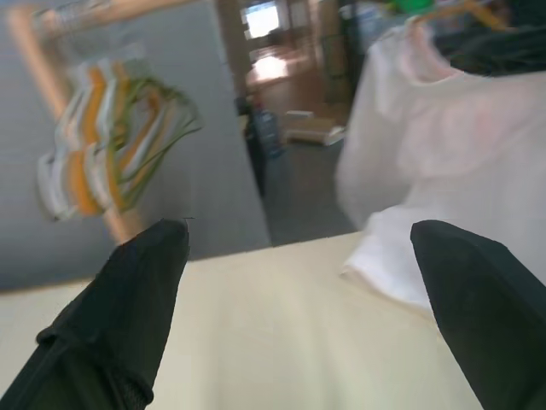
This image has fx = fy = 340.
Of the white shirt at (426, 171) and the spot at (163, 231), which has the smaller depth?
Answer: the spot at (163, 231)
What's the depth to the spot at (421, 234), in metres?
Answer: around 0.096 metres
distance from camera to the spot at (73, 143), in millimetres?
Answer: around 335 millimetres
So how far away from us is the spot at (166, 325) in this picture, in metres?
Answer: around 0.079 metres
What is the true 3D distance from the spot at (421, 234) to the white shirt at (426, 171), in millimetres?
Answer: around 355 millimetres
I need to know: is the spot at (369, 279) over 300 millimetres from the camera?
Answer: yes
